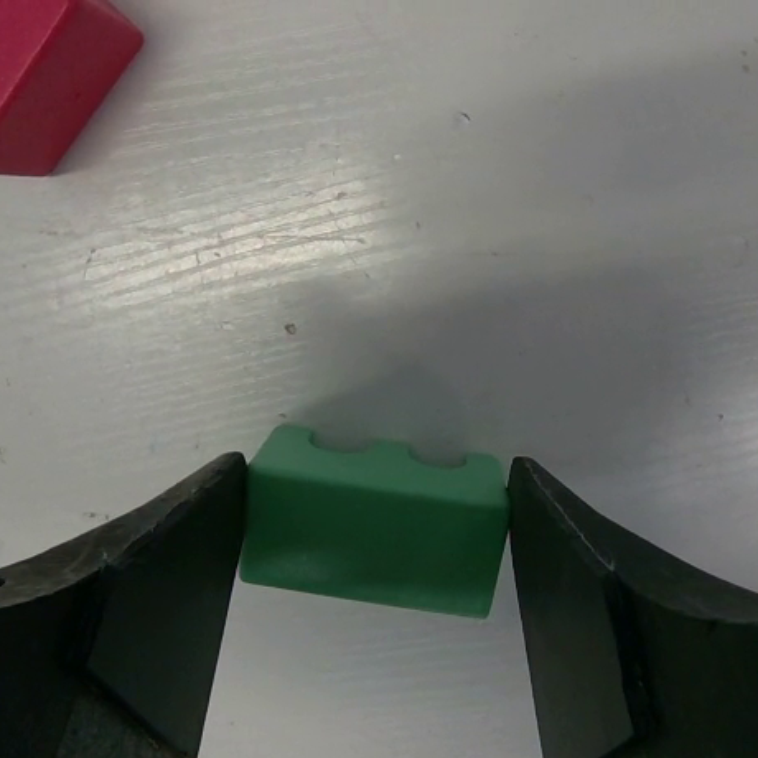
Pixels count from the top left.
In this photo, the way the red block at (30, 66) must go, left or right, to reach the notched green block at (378, 526) is right.
Toward the red block at (30, 66), the notched green block at (378, 526) must move in the image in this vertical direction: up.
